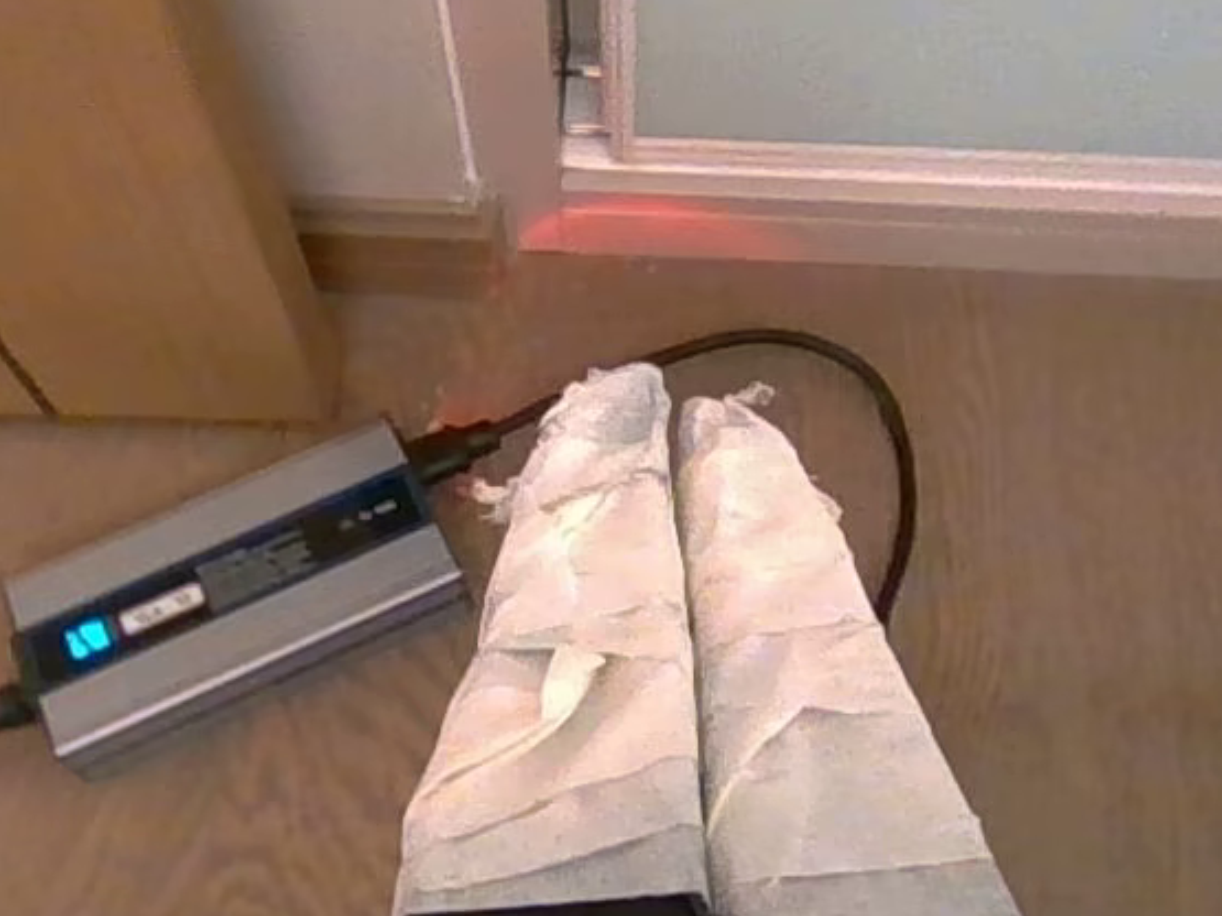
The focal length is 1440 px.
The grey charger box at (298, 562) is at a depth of 0.750 m.
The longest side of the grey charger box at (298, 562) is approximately 0.226 m.
